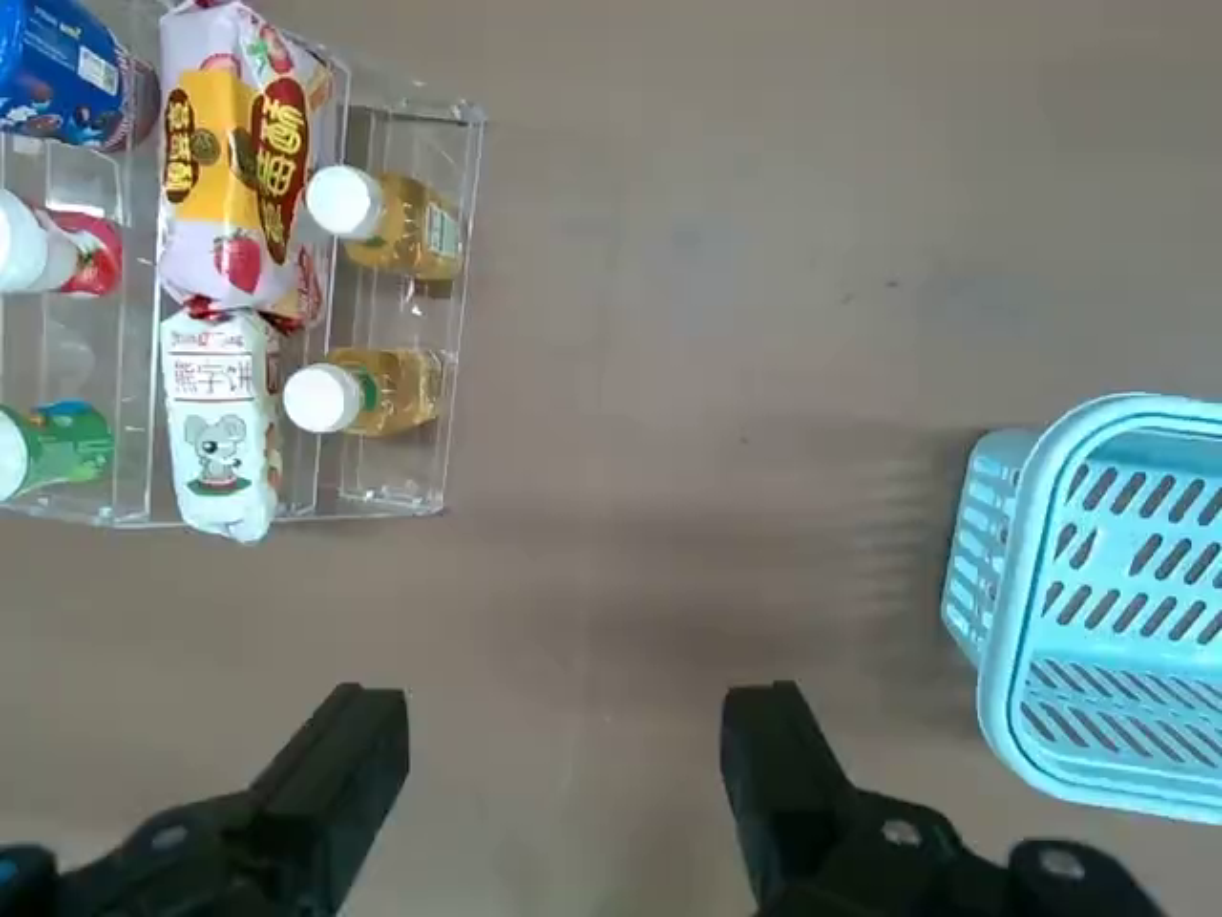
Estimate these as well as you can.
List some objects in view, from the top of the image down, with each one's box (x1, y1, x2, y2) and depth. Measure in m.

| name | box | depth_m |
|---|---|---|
| clear plastic organizer | [0, 0, 485, 527] | 0.547 |
| blue can | [0, 0, 160, 149] | 0.362 |
| strawberry snack bag | [158, 2, 338, 329] | 0.419 |
| green bottle white cap | [306, 164, 384, 241] | 0.417 |
| white snack carton | [160, 309, 283, 543] | 0.432 |
| green bottle white cap | [283, 363, 363, 434] | 0.434 |
| light blue plastic basket | [941, 395, 1222, 823] | 0.579 |
| green bottle white cap | [0, 411, 31, 502] | 0.388 |

